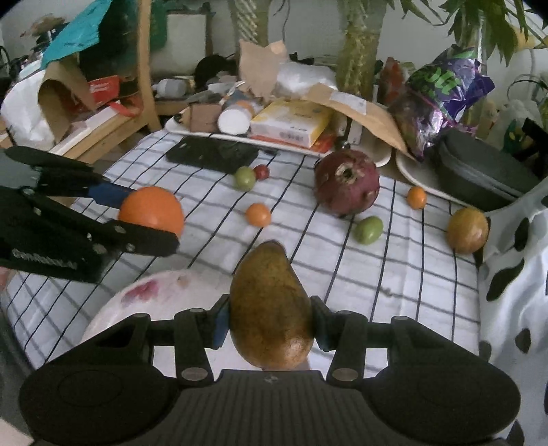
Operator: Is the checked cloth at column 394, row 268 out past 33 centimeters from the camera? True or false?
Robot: False.
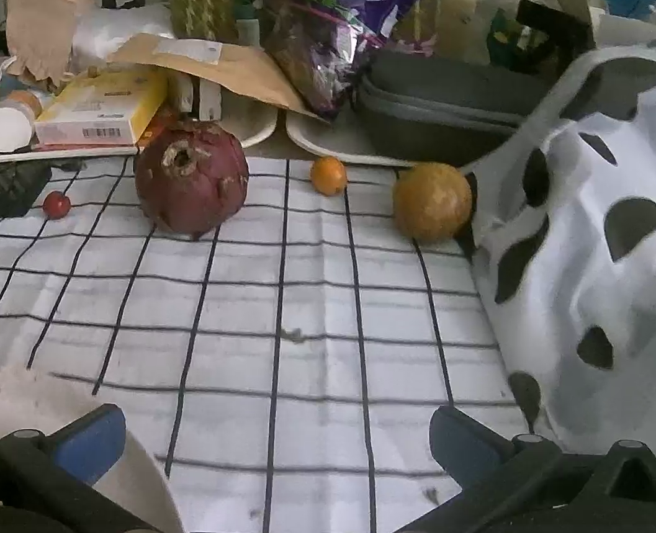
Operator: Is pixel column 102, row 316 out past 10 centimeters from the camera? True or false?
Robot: True.
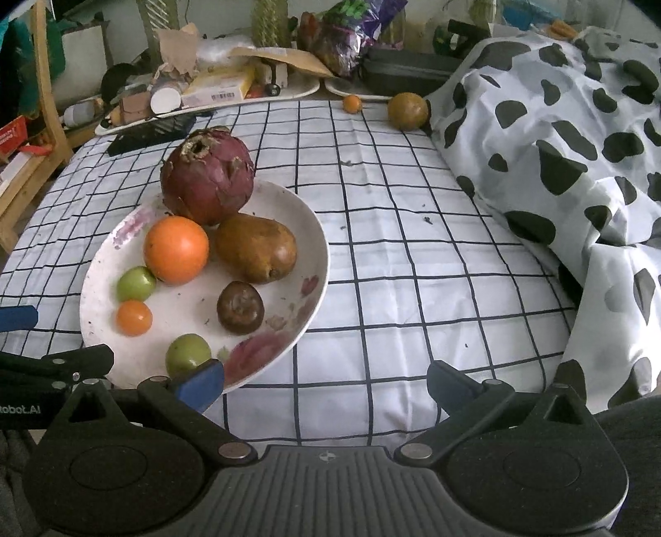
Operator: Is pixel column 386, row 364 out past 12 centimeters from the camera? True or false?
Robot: True.
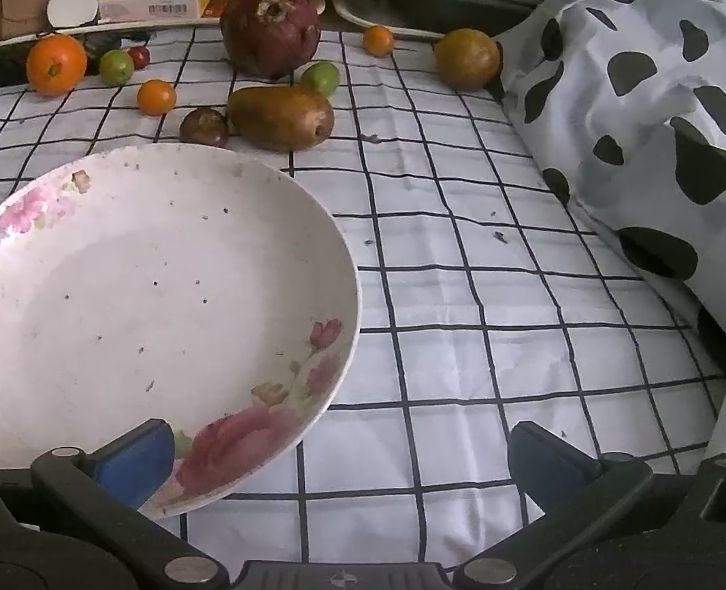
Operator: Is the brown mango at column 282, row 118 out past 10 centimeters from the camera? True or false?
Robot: True.
